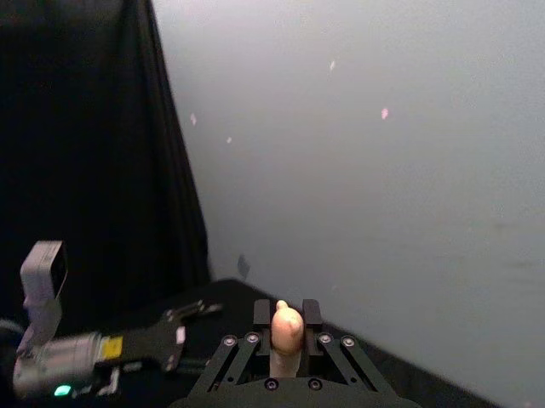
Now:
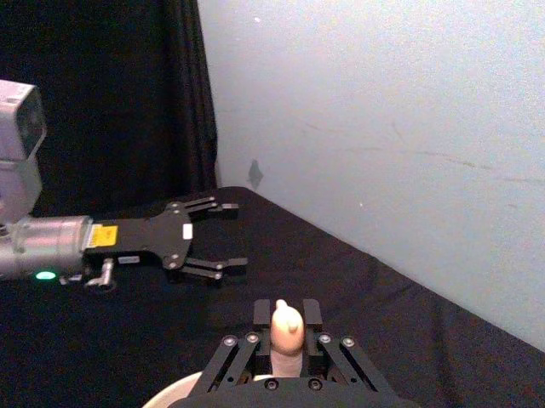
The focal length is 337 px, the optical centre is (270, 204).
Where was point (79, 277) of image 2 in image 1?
[89, 388]
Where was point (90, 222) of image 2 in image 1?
[99, 337]
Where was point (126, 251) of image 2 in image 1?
[130, 359]
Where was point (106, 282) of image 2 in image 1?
[114, 390]
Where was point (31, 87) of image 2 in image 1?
[60, 243]
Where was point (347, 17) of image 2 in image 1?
[296, 139]
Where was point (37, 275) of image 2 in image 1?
[56, 391]
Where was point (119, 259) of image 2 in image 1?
[124, 367]
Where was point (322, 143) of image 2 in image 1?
[294, 236]
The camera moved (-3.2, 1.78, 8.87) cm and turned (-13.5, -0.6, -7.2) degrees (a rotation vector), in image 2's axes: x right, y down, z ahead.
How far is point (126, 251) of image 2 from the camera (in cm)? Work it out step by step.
Same point in image 1: (130, 359)
Lens distortion: small
Without the rotation = (130, 359) rotated by (13.5, 0.6, 7.2) degrees = (131, 254)
Shift in x = 131 - 126 = 5 px, too small to triangulate
Estimated depth ≈ 30.7 cm
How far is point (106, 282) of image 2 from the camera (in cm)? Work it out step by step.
Same point in image 1: (114, 390)
Lens distortion: small
Without the rotation = (114, 390) rotated by (13.5, 0.6, 7.2) degrees = (116, 278)
Shift in x = 116 - 106 = 10 px
Pixels from centre = 116 - 270 = -154 px
Depth = (focal length · move right - pixels from centre · move ahead) / shift = (337 · (-3.2) - (-154) · 8.87) / 10 = (-1078.4 - (-1365.98)) / 10 = 287.58 / 10 = 28.8 cm
